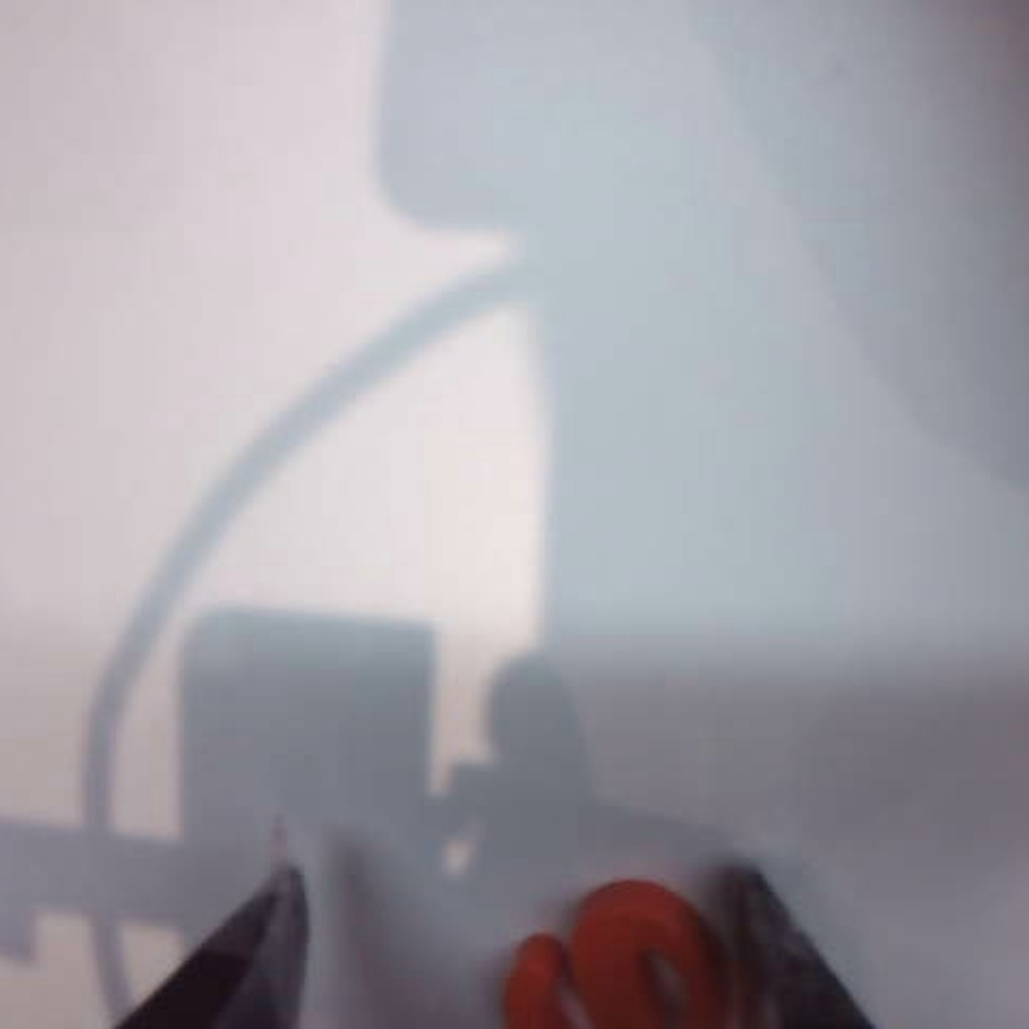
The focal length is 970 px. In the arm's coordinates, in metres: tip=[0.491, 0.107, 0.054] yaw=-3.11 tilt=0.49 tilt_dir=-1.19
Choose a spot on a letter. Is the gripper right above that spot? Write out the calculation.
Letter: at (607, 967)
Spot straight below the gripper: (545, 843)
Error right in the picture ≈ 0.008 m
Error up in the picture ≈ -0.011 m
Picture right, in the arm's axes = (cos(yaw), sin(yaw)) = (cos(-3.11), sin(-3.11)) = (-1.000, -0.032)
Picture up, in the arm's axes = (-sin(yaw), cos(yaw)) = (0.032, -1.000)
Move = error right × picture right + error up × picture up = 0.008 × (-1.000, -0.032) + (-0.011) × (0.032, -1.000) = (-0.008, 0.011) m
Goal = tip + move = (0.491, 0.107) + (-0.008, 0.011) = (0.483, 0.118) m
Length of the move = √((-0.008)² + 0.011²) = 0.014 m
Lined up (within 0.02 m)? 0.014 < 0.02, so yes
